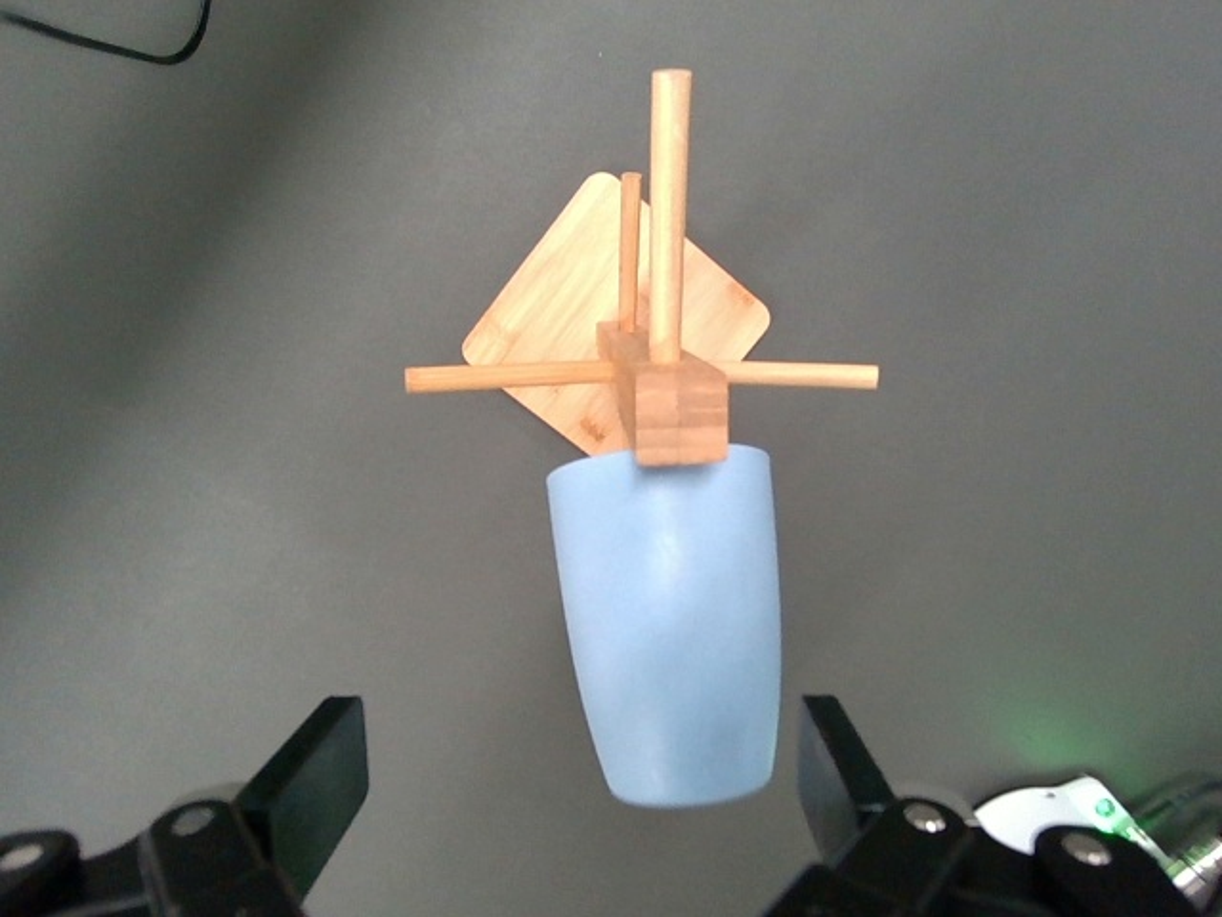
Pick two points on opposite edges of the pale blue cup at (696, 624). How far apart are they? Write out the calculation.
True size ≈ 6.8 cm
Edge pixels: (570, 637), (779, 616)
Size in pixels = sqrt((779 - 570)^2 + (637 - 616)^2) = 210 px
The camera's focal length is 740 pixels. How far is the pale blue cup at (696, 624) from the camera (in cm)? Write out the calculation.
Distance from the camera = focal length * true size / size in pixels = 740 * 6.8 / 210 = 24.0 cm
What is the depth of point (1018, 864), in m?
0.101
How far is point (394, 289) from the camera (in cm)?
51.5
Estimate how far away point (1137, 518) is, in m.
0.584
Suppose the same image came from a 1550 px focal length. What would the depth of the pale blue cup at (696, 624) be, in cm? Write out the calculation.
Distance from the camera = focal length * true size / size in pixels = 1550 * 6.8 / 210 = 50.2 cm
